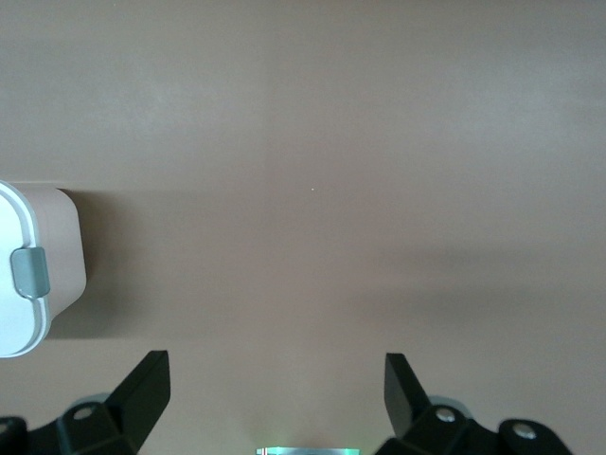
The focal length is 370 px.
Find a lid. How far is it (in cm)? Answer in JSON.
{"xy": [24, 272], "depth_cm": 43.7}
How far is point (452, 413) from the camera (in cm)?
10.1
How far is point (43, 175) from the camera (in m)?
0.585
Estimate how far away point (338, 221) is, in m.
0.601
